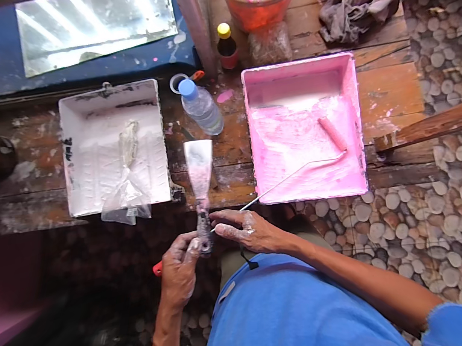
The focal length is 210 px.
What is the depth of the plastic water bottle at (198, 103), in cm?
51.8
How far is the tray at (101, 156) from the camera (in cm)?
62.0
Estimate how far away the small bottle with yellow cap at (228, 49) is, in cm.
57.7
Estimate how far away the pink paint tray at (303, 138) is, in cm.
57.4
